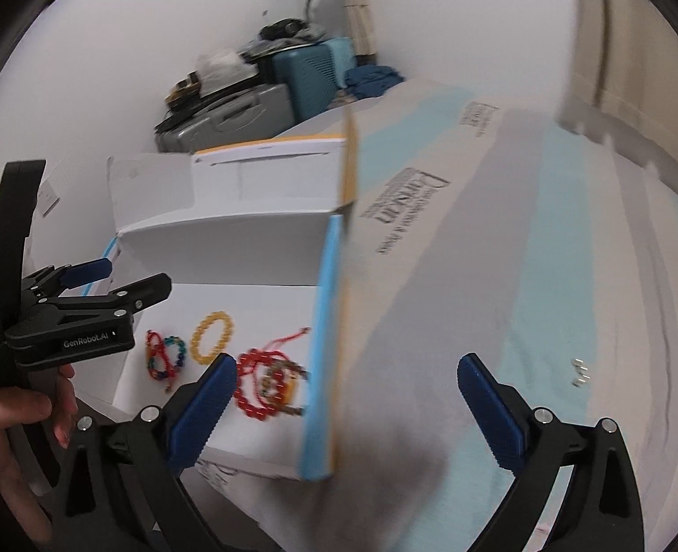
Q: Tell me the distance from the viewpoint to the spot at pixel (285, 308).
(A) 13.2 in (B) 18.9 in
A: A
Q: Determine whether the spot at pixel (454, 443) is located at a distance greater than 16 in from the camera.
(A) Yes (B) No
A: B
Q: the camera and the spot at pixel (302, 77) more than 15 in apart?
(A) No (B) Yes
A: B
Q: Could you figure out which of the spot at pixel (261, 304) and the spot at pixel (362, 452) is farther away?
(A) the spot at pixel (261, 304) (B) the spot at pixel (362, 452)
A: A
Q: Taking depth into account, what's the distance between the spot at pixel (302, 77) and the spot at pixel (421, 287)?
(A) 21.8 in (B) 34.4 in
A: B
